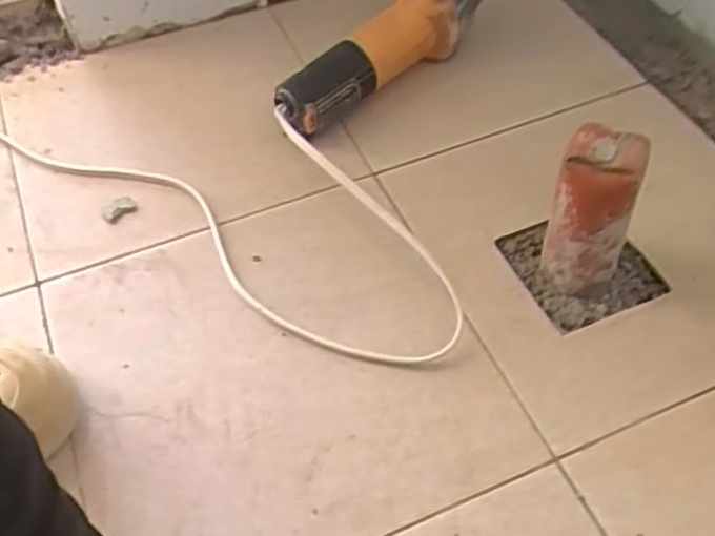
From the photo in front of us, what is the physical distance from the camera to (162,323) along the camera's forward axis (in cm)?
58.0

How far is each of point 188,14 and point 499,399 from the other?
0.535 m

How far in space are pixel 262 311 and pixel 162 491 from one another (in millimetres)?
149

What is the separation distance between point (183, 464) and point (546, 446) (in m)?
0.247

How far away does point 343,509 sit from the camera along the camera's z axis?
1.594ft

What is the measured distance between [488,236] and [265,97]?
253mm

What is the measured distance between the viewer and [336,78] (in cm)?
66.6

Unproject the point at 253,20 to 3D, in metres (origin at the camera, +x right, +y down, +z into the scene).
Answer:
(-0.110, -0.263, 0.792)

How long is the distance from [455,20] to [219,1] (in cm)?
26.5

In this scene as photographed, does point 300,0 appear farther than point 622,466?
Yes

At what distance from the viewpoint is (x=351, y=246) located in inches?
23.96

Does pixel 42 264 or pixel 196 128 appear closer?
pixel 42 264

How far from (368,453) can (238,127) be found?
0.342 meters

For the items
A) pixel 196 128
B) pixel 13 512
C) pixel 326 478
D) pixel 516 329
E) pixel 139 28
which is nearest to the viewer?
pixel 13 512

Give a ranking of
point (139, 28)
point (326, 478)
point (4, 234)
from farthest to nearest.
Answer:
1. point (139, 28)
2. point (4, 234)
3. point (326, 478)

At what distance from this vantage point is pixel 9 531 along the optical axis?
242mm

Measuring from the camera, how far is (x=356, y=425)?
51.8 cm

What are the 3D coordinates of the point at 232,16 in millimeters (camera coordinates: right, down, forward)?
(-133, -268, 794)

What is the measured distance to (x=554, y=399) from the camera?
0.527m

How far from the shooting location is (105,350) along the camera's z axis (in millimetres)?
565

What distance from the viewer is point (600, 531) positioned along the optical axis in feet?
1.536

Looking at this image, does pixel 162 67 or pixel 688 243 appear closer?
pixel 688 243

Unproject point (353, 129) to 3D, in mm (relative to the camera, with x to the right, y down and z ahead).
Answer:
(-3, -130, 702)
